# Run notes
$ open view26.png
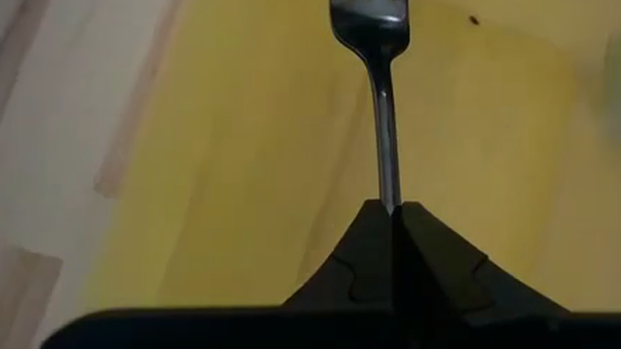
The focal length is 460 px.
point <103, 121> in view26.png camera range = 0.20 m
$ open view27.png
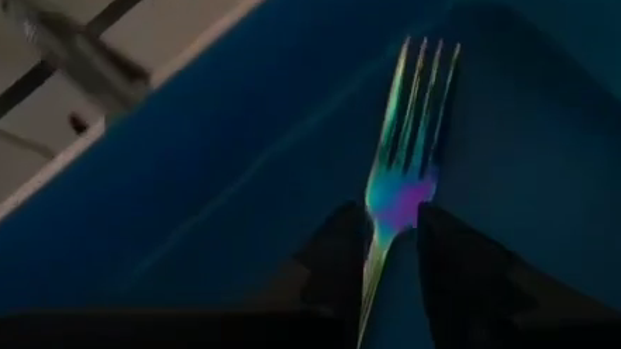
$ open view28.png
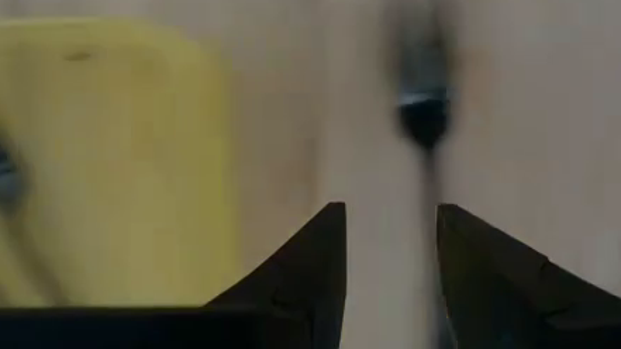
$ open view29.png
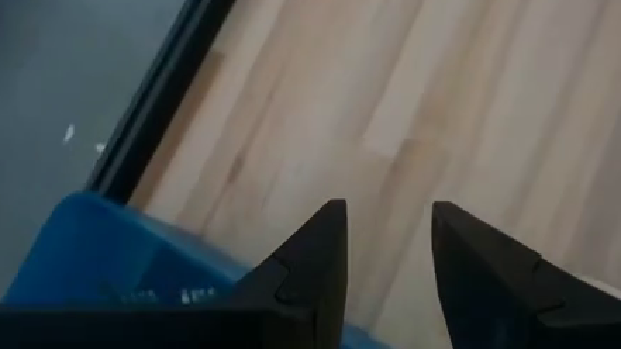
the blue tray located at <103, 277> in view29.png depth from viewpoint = 0.27 m
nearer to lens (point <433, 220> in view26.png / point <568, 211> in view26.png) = Point <433, 220> in view26.png
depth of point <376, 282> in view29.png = 0.23 m
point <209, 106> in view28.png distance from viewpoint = 0.21 m
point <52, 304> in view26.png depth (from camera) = 0.20 m
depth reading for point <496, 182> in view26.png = 0.22 m
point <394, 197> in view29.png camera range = 0.23 m
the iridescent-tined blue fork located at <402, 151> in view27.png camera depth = 0.17 m
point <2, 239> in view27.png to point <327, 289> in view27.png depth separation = 0.10 m
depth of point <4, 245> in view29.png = 1.65 m
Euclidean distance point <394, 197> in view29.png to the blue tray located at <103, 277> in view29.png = 0.17 m
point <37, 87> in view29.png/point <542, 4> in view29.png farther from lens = Point <37, 87> in view29.png
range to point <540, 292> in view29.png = 0.06 m
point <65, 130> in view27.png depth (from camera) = 1.32 m
